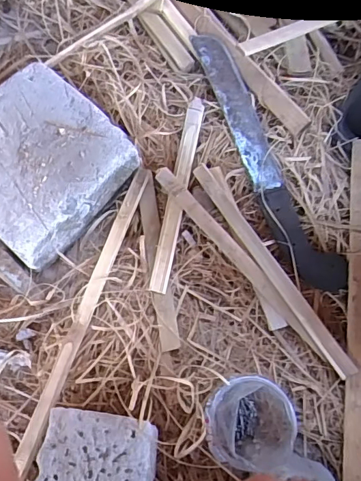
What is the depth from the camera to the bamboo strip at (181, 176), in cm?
56.8
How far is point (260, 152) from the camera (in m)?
0.564
